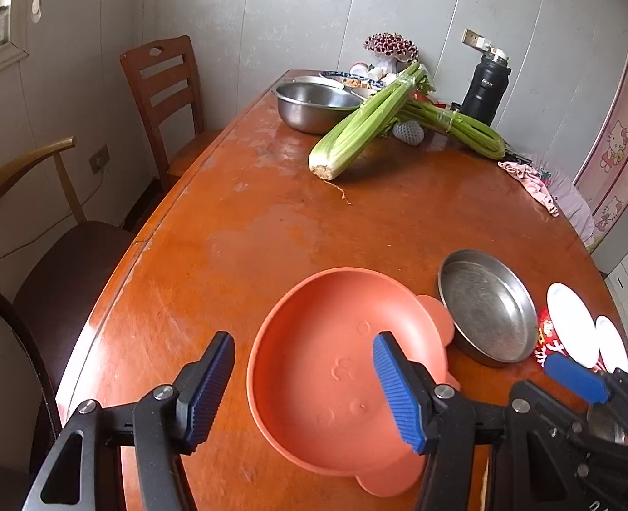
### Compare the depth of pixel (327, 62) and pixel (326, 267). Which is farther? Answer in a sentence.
Pixel (327, 62), it's more distant.

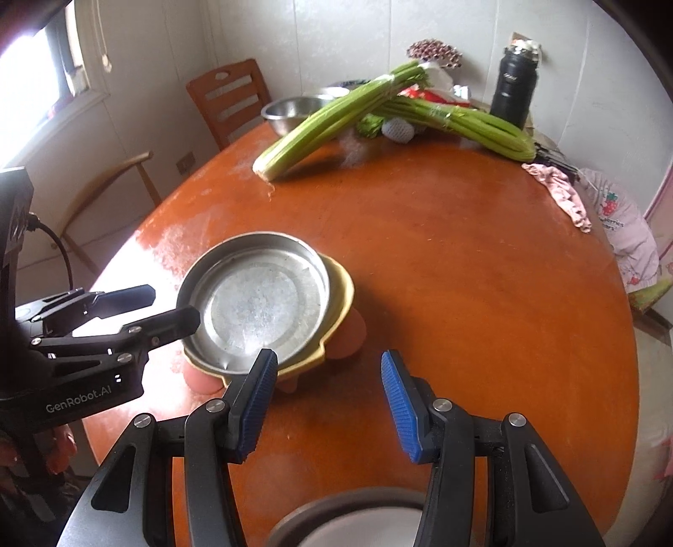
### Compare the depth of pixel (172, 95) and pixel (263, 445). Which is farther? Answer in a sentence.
Pixel (172, 95), it's more distant.

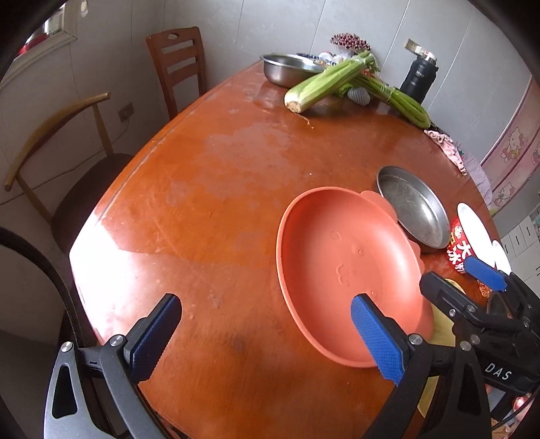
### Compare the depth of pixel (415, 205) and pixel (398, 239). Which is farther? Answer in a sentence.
Pixel (415, 205), it's more distant.

